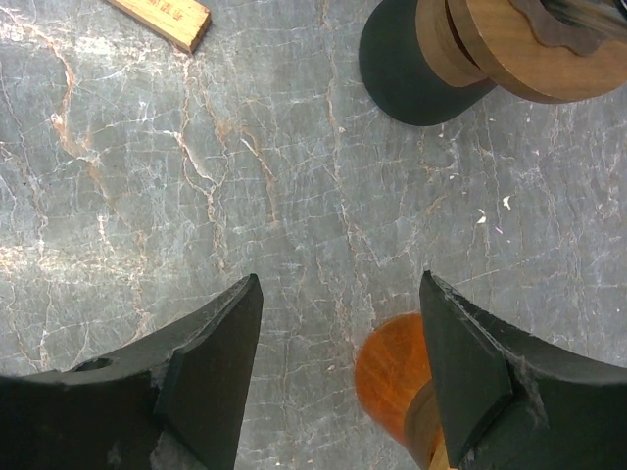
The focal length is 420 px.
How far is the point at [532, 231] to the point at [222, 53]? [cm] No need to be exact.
Around 26 cm, point to point.

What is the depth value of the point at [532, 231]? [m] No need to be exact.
About 0.33 m from the camera.

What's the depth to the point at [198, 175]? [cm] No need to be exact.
Somewhere near 27 cm.

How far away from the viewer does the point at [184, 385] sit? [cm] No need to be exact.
It's 8 cm away.

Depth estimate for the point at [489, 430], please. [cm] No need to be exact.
Close to 8 cm.

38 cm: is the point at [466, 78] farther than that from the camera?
Nope

